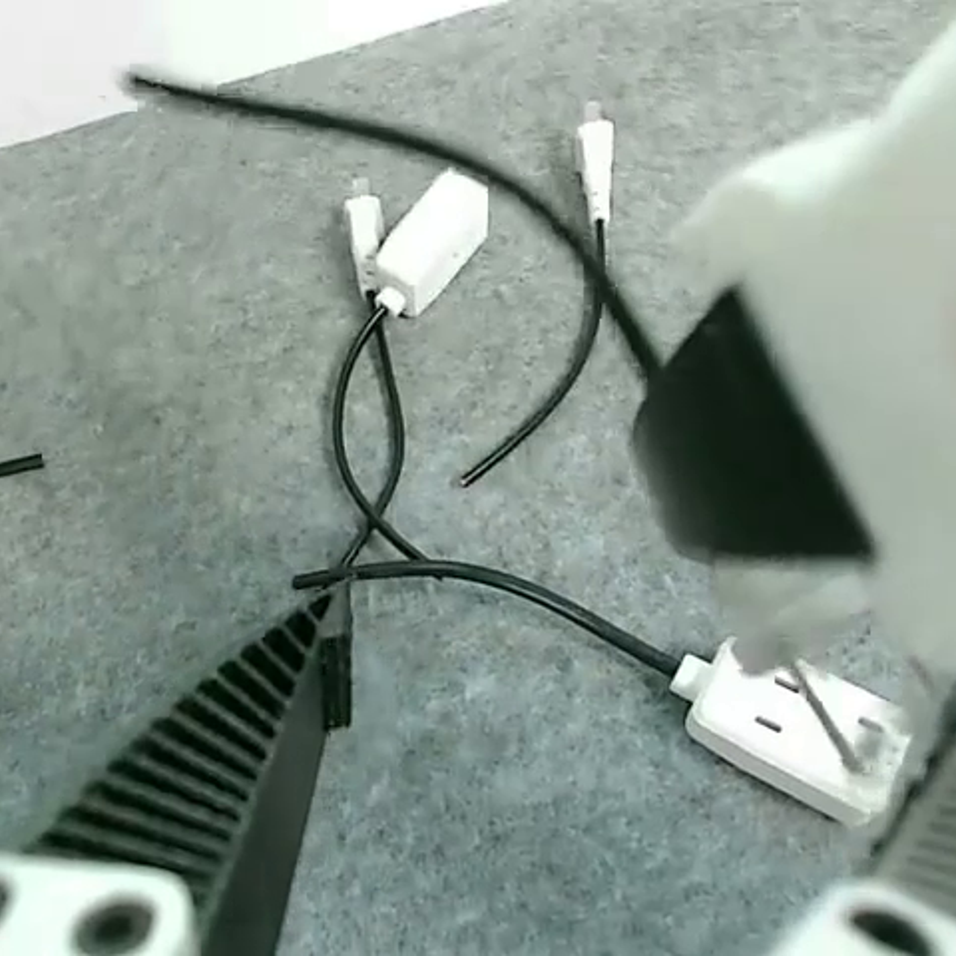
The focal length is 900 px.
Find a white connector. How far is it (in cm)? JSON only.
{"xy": [757, 721], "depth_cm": 23.1}
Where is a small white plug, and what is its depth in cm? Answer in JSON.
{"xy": [594, 140], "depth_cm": 35.0}
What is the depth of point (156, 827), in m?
0.086
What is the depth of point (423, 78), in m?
0.413
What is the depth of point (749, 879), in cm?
22.8
